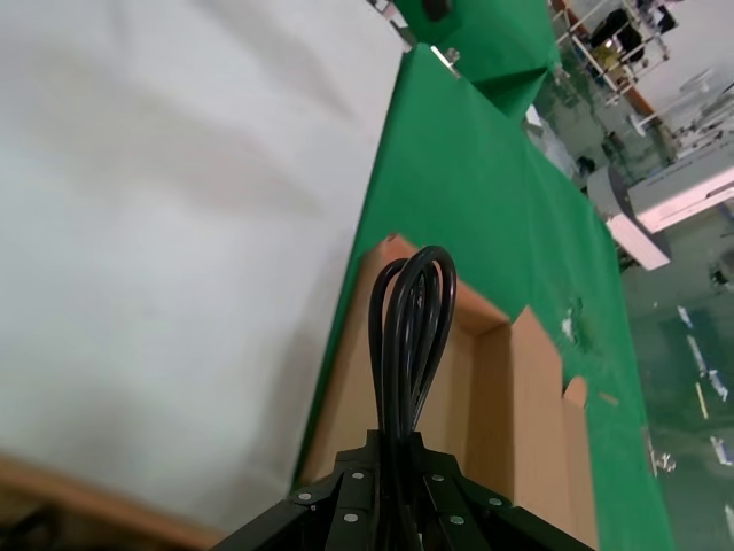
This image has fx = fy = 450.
Query: Given point (69,169) and point (694,39), return the one closer to the camera. Return JSON.
Result: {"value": "point (69,169)"}
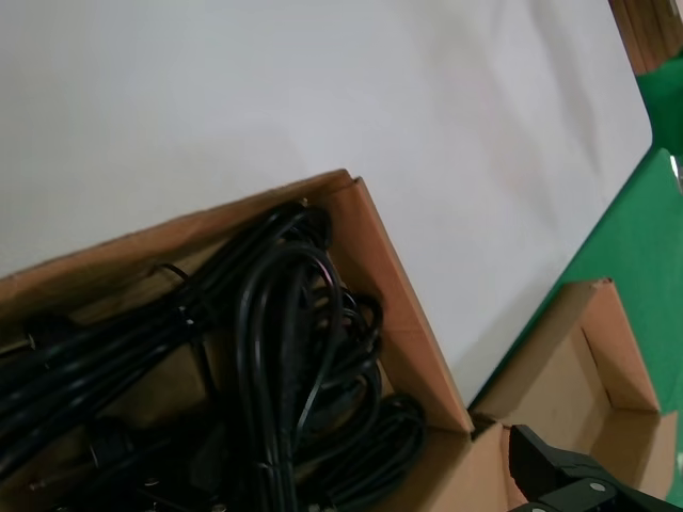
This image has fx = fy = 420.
Query: Given point (441,53) and point (147,422), return the one closer to the camera. Return JSON.
Result: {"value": "point (147,422)"}
